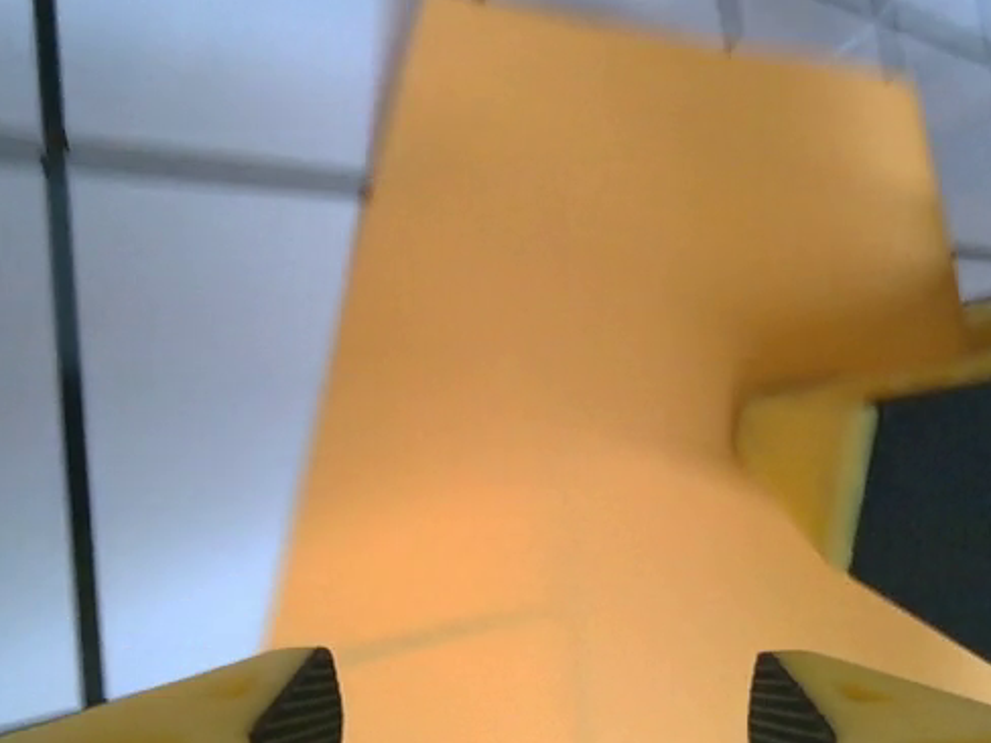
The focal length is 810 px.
what's the side-to-side gap from the fingers to the thin orange-yellow paper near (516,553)
Measure in centimeters. Digits only. Positive means right.
=> -0.6
Along the approach direction, how far must the gripper still advance to reach the thin orange-yellow paper, in centimeters? Digits only.
=> 8.5
